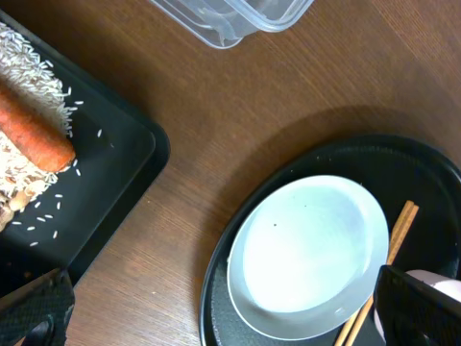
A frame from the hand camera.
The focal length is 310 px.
- If I push the carrot from its right side, will it move away from the centre or toward the centre of the photo?
- Away from the centre
- Which of the image's two halves, right or left, should you print if you want the carrot in the print?
- Left
